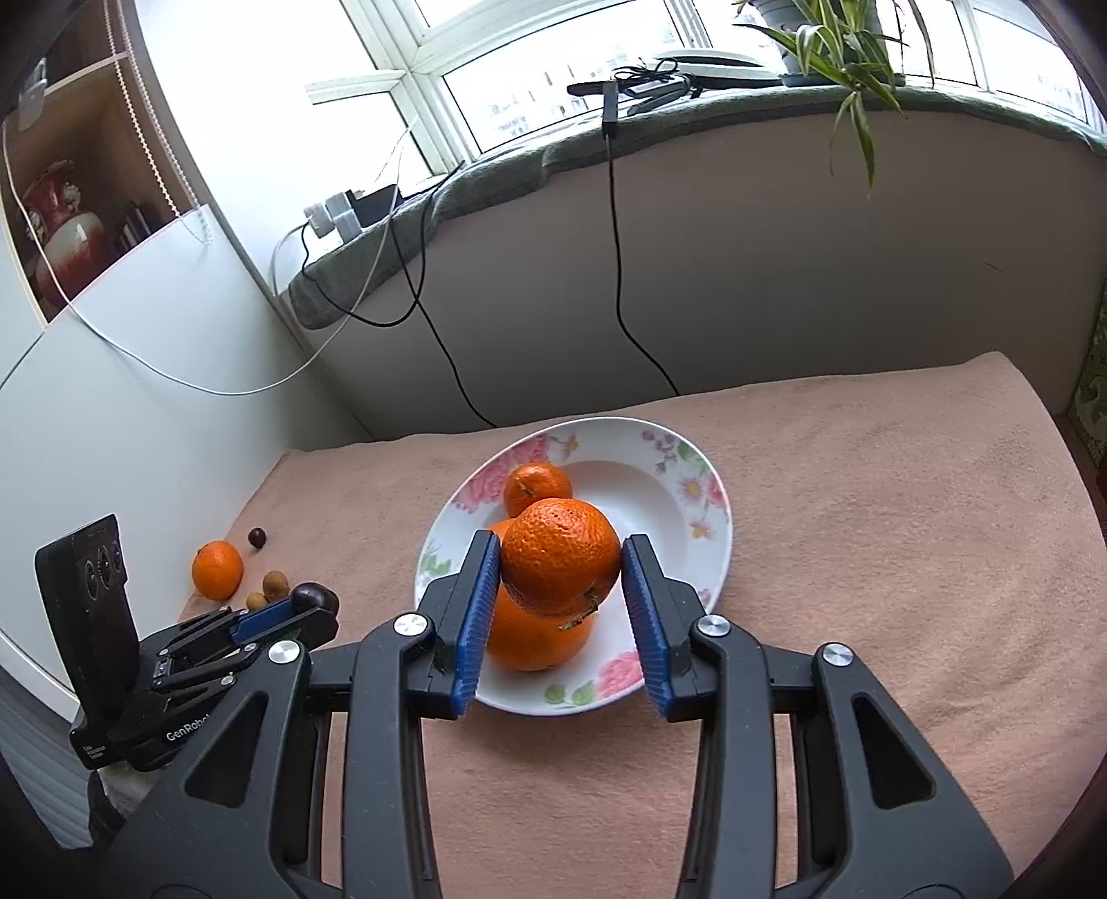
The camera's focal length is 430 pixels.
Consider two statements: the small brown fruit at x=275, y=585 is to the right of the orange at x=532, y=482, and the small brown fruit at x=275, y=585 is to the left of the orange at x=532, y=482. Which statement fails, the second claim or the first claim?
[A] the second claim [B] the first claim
B
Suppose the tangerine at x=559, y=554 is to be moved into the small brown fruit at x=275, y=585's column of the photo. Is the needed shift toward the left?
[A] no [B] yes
B
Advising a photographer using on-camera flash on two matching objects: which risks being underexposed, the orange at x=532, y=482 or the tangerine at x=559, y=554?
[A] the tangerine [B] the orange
B
